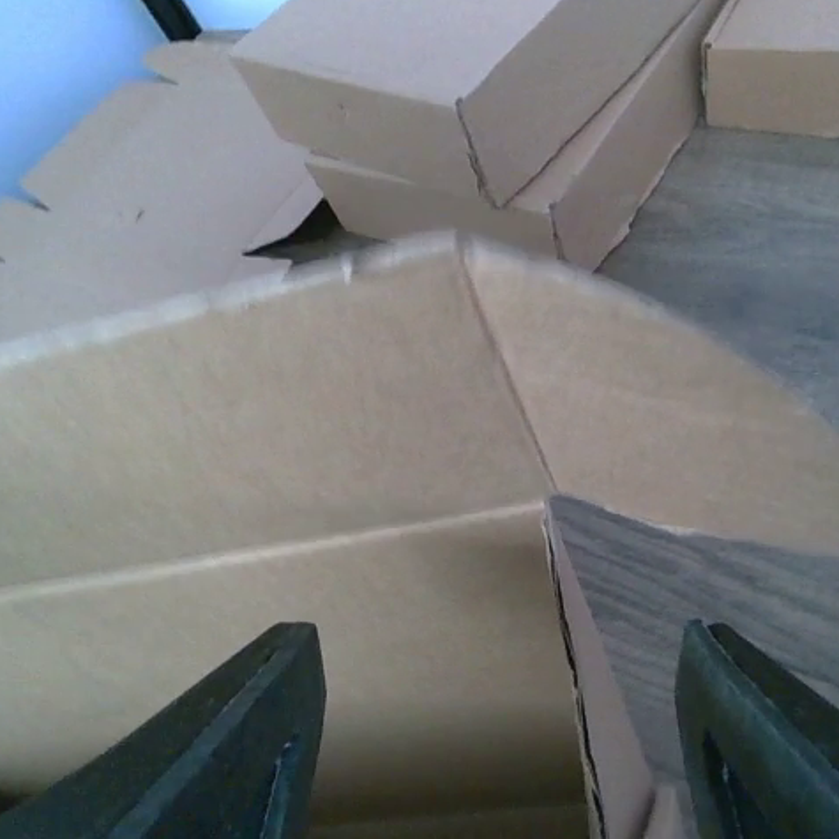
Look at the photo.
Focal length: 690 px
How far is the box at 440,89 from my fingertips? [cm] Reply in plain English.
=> From the fingertips, the distance to the box at 440,89 comes to 28.2 cm.
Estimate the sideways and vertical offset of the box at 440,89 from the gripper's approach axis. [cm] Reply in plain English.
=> To center the box at 440,89 on the tool axis, the gripper moves 2.7 cm left and 7.4 cm up.
